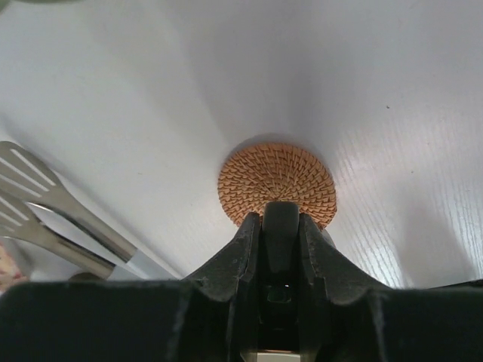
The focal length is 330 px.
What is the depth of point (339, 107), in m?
0.228
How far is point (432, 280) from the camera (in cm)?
30.4
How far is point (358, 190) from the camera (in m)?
0.261
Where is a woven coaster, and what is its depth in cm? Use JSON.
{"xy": [271, 173], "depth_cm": 25.7}
